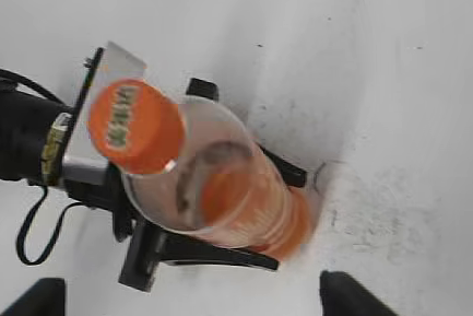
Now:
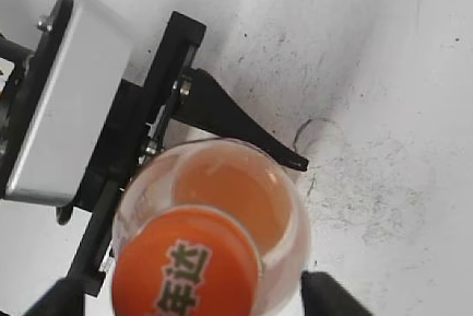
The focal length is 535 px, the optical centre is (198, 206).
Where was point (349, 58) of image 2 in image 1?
[348, 111]
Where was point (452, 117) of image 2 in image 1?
[446, 143]
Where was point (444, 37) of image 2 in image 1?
[424, 83]
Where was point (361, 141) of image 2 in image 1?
[370, 174]
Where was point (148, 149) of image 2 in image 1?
hidden
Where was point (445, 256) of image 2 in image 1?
[468, 266]
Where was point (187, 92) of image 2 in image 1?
hidden
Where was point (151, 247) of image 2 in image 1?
[107, 94]
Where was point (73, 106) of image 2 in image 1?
hidden
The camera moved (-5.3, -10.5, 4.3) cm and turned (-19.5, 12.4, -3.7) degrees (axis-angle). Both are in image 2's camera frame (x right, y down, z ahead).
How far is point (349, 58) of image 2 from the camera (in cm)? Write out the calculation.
In image 1: (348, 111)
Lens distortion: small
Without the rotation = (348, 111) rotated by (19.5, -12.4, 3.7) degrees = (251, -82)
Shift in y = -82 - 58 = -140 px
Pixels from centre = -82 - 206 = -288 px
Depth = (focal length * move down - pixels from centre * move ahead) / shift = (535 * (-10.5) - (-288) * 4.3) / (-140) = (-5617.5 - (-1238.4)) / (-140) = -4379.1 / (-140) = 31.3 cm
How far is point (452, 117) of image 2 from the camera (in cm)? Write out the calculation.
In image 1: (446, 143)
Lens distortion: small
Without the rotation = (446, 143) rotated by (19.5, -12.4, 3.7) degrees = (341, -31)
Shift in y = -31 - 117 = -148 px
Pixels from centre = -31 - 206 = -237 px
Depth = (focal length * move down - pixels from centre * move ahead) / shift = (535 * (-10.5) - (-237) * 4.3) / (-148) = (-5617.5 - (-1019.1)) / (-148) = -4598.4 / (-148) = 31.1 cm
